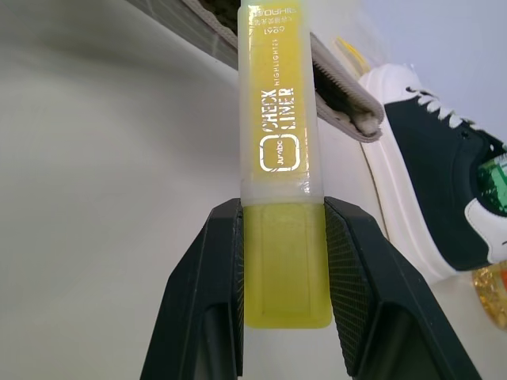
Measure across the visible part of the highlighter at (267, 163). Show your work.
Physical span ≈ 2.3 cm
Edges: (240, 165), (319, 162)
Apparent span = √((319 − 240)² + (165 − 162)²) = 79 px
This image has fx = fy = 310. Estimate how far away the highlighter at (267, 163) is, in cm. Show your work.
Distance from the camera = focal length × physical span / apparent span = 310 × 2.3 / 79 = 9.0 cm
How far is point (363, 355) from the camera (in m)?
0.063
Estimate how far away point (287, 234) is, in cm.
8.7
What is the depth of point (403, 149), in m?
0.316
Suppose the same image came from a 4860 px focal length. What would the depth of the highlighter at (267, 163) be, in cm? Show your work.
Distance from the camera = focal length × physical span / apparent span = 4860 × 2.3 / 79 = 141.5 cm
